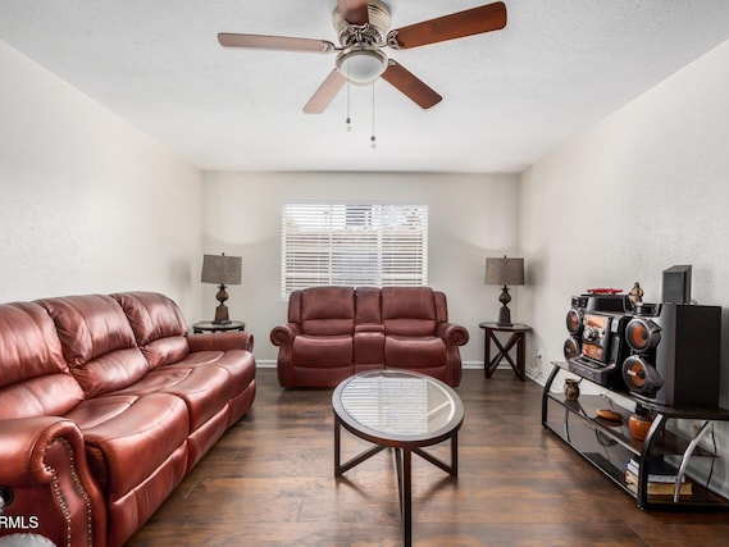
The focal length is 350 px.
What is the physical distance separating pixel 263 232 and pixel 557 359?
3.77 metres

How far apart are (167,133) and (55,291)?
1.77 metres

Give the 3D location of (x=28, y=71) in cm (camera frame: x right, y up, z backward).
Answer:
(-212, 128, -218)

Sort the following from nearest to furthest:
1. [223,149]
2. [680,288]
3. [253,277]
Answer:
[680,288] → [223,149] → [253,277]

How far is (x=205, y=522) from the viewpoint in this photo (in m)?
1.73

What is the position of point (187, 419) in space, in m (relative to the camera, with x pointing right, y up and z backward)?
(-1.01, -0.83, -1.99)

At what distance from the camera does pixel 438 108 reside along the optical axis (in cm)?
284

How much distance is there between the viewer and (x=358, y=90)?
8.30 feet

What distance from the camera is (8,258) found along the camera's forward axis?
210 cm

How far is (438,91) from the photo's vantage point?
257cm

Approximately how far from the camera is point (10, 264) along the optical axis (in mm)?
2113

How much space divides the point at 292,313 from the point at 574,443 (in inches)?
119

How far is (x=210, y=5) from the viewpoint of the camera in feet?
5.74

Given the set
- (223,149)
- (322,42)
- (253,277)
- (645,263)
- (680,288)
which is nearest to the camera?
(322,42)

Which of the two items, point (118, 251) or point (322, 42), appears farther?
point (118, 251)

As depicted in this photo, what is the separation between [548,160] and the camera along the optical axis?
396cm

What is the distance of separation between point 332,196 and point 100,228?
8.58 ft

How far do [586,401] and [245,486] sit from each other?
2.44 meters

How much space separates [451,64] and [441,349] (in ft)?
8.62

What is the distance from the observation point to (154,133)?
3.38 m

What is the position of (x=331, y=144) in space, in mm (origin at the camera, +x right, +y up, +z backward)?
(-347, 1336, -3618)

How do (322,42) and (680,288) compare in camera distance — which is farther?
(680,288)

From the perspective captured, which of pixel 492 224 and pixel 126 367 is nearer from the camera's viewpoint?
pixel 126 367
